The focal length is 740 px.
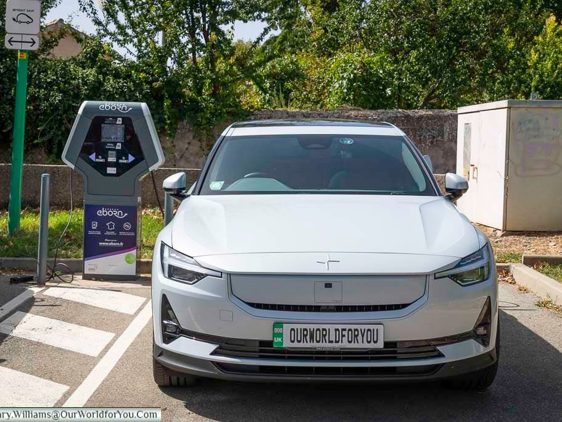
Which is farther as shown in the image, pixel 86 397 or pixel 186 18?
pixel 186 18

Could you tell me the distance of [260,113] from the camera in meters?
13.6

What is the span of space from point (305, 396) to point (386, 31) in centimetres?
1470

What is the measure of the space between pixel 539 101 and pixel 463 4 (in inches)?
334

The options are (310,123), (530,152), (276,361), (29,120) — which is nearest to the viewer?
(276,361)

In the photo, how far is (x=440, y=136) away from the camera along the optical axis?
13.3m

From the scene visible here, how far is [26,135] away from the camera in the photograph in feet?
42.8

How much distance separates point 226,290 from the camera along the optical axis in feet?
12.4

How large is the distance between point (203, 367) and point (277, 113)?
10.2m

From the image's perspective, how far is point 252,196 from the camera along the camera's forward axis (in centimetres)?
496

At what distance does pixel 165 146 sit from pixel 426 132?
4.67 metres

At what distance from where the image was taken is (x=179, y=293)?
3.88 metres

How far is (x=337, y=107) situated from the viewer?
1503cm

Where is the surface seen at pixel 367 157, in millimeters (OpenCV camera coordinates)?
(631, -392, 5422)

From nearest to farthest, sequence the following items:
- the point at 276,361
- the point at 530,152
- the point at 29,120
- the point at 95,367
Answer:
the point at 276,361 → the point at 95,367 → the point at 530,152 → the point at 29,120

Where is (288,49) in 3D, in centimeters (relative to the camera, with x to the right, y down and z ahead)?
(15, -328, 1508)

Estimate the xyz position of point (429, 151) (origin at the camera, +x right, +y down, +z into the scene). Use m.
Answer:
(2.66, -1.07, 13.27)

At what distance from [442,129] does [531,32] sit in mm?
7607

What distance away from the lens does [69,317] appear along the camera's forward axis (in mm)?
6081

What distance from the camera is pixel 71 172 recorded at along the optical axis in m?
8.39

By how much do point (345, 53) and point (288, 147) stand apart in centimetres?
1153

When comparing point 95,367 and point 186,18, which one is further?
point 186,18

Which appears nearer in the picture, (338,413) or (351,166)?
(338,413)
